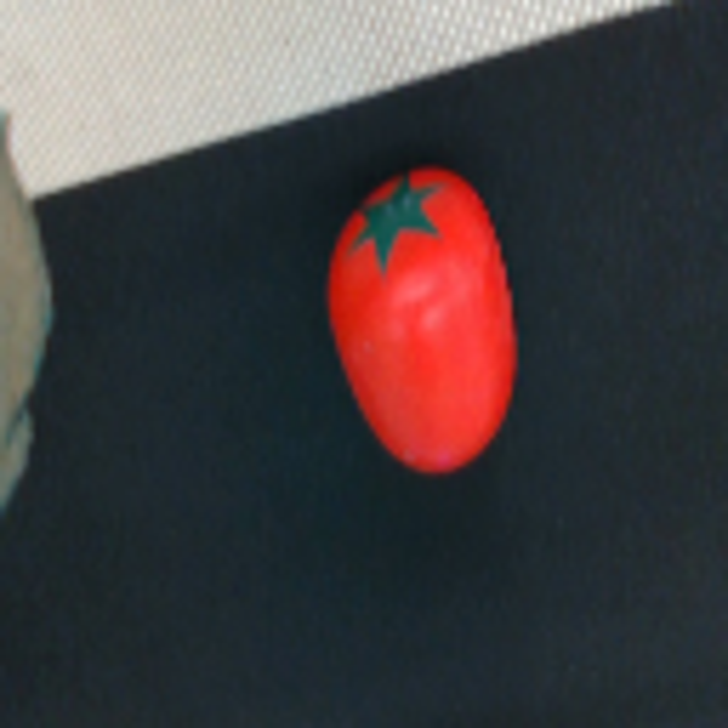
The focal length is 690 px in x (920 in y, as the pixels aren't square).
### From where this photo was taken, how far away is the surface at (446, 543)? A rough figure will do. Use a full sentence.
The surface at (446, 543) is at a depth of 10 inches.

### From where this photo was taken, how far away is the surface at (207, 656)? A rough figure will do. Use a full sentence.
The surface at (207, 656) is at a depth of 10 inches.

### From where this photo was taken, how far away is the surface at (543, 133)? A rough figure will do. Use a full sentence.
The surface at (543, 133) is at a depth of 8 inches.

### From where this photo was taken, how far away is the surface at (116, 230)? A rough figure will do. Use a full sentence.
The surface at (116, 230) is at a depth of 8 inches.

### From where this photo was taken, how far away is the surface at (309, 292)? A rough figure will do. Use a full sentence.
The surface at (309, 292) is at a depth of 8 inches.

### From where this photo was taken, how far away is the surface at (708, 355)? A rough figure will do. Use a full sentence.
The surface at (708, 355) is at a depth of 9 inches.

